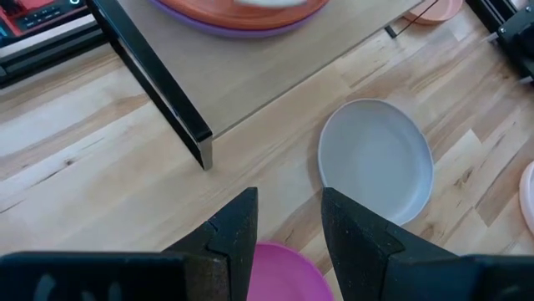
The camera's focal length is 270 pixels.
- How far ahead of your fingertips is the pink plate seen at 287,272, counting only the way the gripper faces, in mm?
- 162 millimeters.
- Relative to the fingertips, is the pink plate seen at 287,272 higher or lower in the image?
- Lower.
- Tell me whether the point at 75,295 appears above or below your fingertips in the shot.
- Below.
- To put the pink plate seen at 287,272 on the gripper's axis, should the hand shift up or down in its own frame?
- Down.
